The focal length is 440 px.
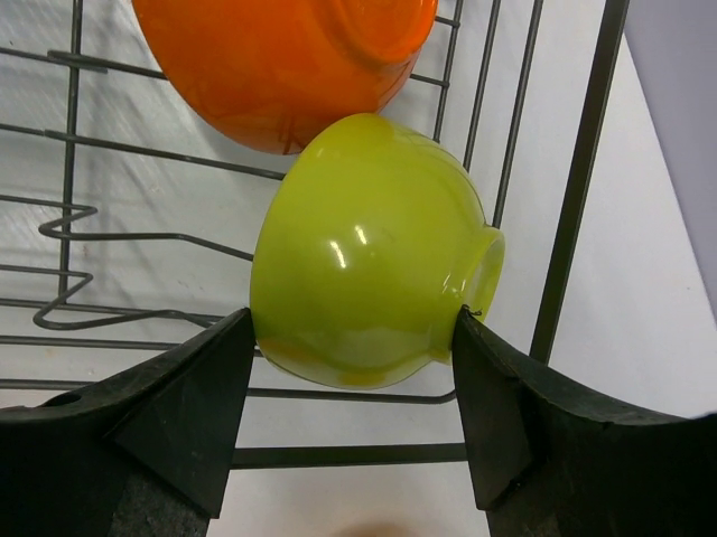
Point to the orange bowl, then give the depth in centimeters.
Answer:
(281, 67), 13.5 centimeters

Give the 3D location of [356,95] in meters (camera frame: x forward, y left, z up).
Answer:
(0.149, 0.004, 0.058)

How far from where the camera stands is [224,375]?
0.116 m

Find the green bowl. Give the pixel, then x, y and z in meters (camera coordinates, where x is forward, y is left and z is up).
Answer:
[359, 257], at (0.126, 0.002, 0.002)

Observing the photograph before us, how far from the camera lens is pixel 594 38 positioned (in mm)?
273

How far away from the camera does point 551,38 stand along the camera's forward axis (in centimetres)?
26.5

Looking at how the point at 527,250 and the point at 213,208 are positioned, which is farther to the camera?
the point at 527,250

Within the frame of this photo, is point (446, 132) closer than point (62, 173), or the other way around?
point (62, 173)

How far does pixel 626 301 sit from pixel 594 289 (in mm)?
32

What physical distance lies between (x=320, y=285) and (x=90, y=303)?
0.161 metres

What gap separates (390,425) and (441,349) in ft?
0.529

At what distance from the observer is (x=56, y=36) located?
0.199m

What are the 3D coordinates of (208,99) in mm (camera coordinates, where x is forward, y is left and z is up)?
(146, 53, 56)

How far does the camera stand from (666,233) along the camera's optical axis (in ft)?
1.037

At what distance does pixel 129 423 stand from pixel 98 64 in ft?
0.659

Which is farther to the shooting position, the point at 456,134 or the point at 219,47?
the point at 456,134

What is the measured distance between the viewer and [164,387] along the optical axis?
0.275 feet

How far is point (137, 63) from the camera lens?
21.0 cm

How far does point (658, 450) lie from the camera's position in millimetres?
45
